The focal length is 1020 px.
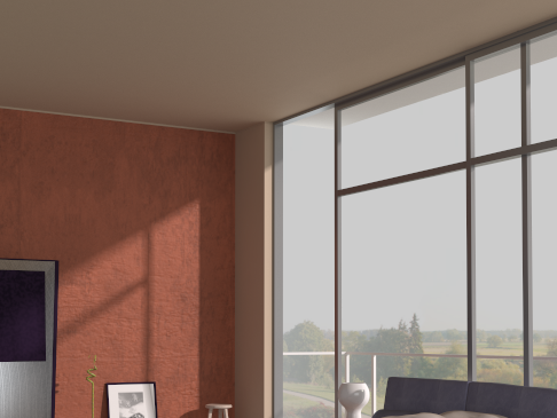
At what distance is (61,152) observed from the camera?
8.87m

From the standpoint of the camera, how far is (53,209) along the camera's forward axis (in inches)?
345

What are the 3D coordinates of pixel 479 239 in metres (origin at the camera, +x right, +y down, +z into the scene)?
(5.05, 0.78, 25.43)

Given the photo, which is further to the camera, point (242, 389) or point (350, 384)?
point (242, 389)

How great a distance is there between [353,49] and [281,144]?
2.42 m

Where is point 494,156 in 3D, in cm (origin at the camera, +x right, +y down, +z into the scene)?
(140, -34, 663)

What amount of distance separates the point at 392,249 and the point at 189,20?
19887mm

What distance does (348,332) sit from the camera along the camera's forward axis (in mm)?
25729

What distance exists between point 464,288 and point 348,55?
1899 centimetres

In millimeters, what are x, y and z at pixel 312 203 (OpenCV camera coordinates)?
(875, -139, 26313)

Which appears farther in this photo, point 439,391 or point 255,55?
point 255,55

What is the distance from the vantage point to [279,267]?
358 inches

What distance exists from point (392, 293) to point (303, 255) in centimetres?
250

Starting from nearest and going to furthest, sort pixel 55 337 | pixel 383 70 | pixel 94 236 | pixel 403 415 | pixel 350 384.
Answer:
pixel 403 415 < pixel 350 384 < pixel 383 70 < pixel 55 337 < pixel 94 236

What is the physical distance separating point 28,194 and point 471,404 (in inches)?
175

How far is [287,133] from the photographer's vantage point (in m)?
26.7

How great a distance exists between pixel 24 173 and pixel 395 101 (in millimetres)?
3178

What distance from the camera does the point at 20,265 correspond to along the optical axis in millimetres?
8190

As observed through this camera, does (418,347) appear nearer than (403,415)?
No

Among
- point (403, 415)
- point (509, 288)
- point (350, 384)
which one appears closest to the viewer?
point (403, 415)

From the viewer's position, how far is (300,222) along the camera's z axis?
86.3 feet

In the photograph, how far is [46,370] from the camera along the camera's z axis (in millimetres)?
8133

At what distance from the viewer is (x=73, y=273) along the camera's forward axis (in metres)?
8.80
